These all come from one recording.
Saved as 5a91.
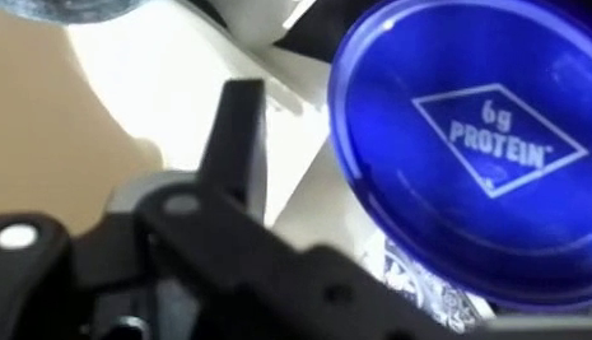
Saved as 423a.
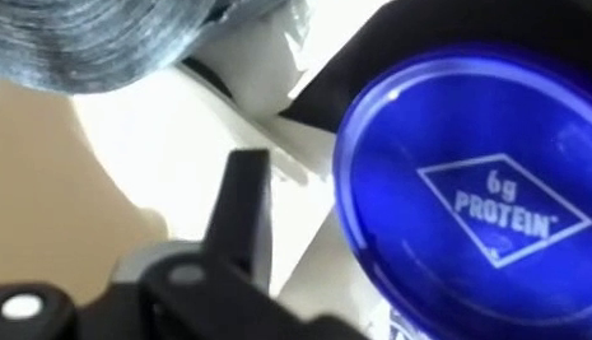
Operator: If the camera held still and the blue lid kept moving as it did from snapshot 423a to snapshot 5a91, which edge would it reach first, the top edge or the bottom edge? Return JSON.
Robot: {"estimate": "the top edge"}
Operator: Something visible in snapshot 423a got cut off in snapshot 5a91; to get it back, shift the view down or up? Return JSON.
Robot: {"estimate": "up"}
